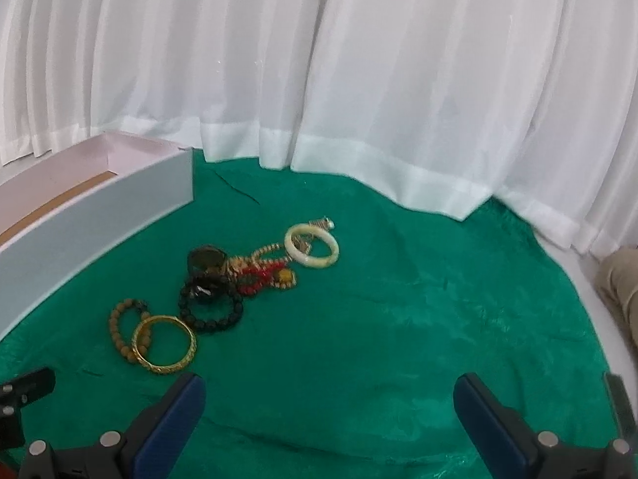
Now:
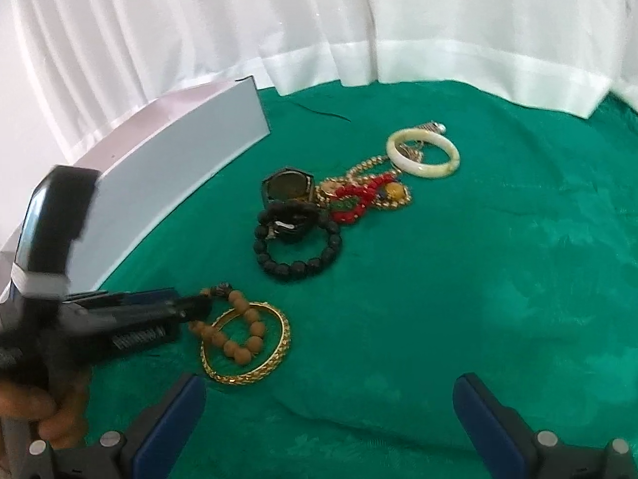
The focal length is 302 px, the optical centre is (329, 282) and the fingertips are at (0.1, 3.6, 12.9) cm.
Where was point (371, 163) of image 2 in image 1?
[270, 249]
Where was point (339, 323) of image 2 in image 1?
[240, 367]
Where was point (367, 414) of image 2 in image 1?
[260, 426]
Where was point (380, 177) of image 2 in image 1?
[276, 262]
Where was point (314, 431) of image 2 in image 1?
[225, 434]
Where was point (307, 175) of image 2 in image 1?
[223, 252]
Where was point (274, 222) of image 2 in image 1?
[196, 287]
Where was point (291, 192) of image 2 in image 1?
[208, 263]
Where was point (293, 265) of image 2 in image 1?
[207, 322]
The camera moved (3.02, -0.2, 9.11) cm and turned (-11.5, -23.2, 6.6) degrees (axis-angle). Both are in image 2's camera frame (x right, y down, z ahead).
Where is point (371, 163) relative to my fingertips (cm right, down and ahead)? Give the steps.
In image 1: (270, 249)
Lens distortion: too large to triangulate
Estimated depth ≈ 29.9 cm
Right of the camera ≈ 4.4 cm
Down from the camera ≈ -12.5 cm
From the fingertips = (right, down, depth) - fingertips = (4.4, -12.5, 29.9) - (0.1, 3.6, 12.9) = (4.3, -16.1, 17.0) cm
Would closing now pinch that exact spot? no
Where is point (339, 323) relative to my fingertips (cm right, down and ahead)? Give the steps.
In image 1: (240, 367)
Lens distortion: too large to triangulate
Estimated depth ≈ 19.4 cm
Right of the camera = (x - centre x) * depth / focal length = (339 - 329) * 19.4 / 302 = 0.6 cm
Down from the camera = (y - centre y) * depth / focal length = (323 - 282) * 19.4 / 302 = 2.6 cm
From the fingertips = (right, down, depth) - fingertips = (0.6, 2.6, 19.4) - (0.1, 3.6, 12.9) = (0.5, -1.0, 6.5) cm
Would closing now pinch that exact spot? no
